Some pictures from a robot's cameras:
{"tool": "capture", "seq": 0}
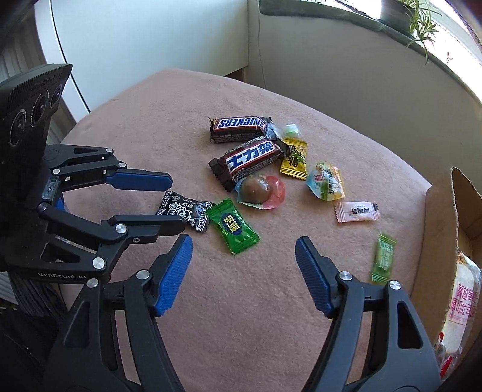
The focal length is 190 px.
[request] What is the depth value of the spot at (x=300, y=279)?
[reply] 12.9 cm
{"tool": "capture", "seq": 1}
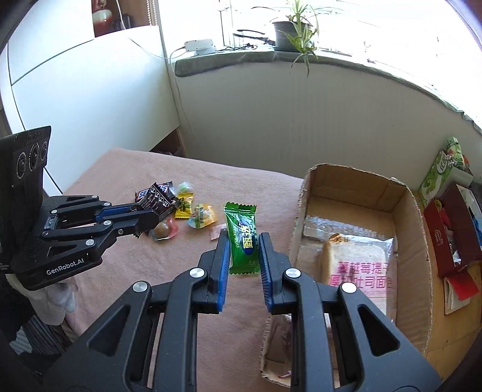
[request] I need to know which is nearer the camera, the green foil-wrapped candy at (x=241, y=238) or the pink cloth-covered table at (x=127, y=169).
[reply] the green foil-wrapped candy
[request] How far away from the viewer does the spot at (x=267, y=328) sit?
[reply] 11.3 cm
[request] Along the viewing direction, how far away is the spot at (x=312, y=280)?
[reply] 7.1 cm
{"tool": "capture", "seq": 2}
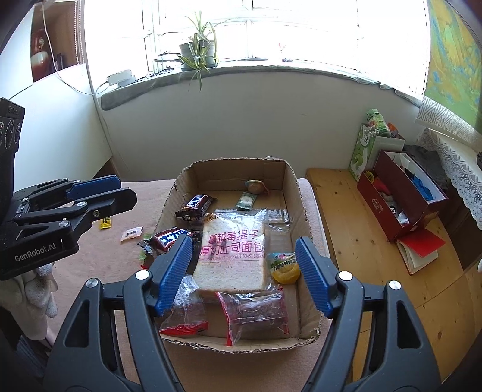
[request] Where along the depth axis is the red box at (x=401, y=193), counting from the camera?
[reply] 47.7 cm
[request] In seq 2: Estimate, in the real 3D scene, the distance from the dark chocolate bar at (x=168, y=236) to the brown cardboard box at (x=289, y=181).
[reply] 19.1 cm
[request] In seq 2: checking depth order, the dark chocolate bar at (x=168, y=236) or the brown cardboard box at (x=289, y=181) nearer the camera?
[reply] the dark chocolate bar
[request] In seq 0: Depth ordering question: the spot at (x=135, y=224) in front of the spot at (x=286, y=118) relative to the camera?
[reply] yes
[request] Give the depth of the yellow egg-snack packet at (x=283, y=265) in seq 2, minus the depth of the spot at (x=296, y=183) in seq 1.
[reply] -10.8 cm
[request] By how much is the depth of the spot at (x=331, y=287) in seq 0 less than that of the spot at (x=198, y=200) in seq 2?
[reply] 20.1 cm
